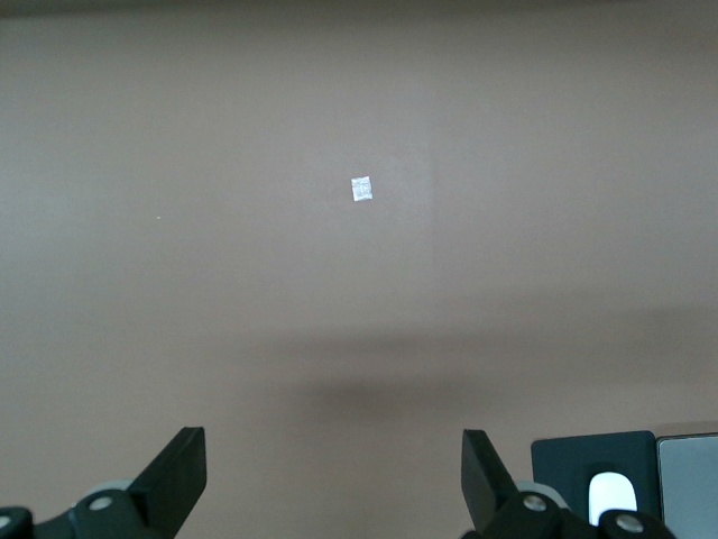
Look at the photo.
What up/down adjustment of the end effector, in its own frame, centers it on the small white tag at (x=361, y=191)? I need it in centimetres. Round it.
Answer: 13 up
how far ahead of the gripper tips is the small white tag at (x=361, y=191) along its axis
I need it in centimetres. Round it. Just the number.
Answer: 42
